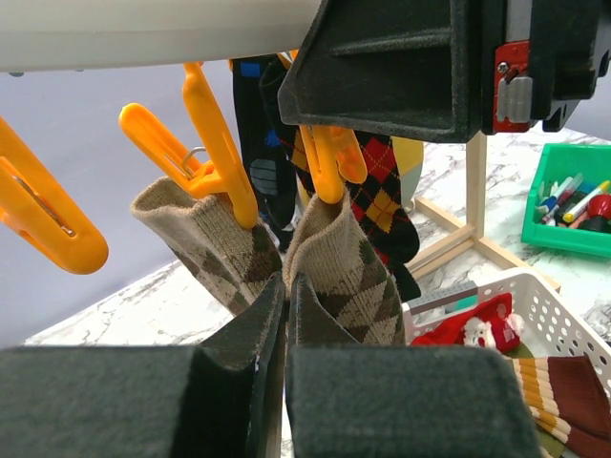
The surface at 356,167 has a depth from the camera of 169 millimeters.
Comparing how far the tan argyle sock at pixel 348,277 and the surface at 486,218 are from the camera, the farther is the surface at 486,218.
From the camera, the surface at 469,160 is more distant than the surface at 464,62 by 404 millimeters.
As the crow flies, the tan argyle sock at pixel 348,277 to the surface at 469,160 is 387 millimeters.
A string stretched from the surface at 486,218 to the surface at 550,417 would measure 340 millimeters.
